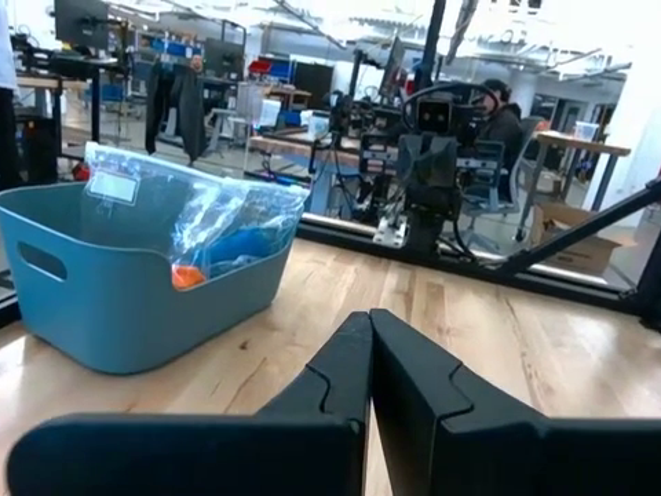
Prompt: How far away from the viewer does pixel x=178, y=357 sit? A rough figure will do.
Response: 40 cm

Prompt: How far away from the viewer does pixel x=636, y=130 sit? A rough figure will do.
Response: 336 cm

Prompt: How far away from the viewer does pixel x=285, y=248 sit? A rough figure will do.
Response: 47 cm

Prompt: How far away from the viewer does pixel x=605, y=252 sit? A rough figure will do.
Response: 189 cm

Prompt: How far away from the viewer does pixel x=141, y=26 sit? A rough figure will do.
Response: 422 cm

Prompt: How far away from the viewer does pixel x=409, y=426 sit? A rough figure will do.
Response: 8 cm

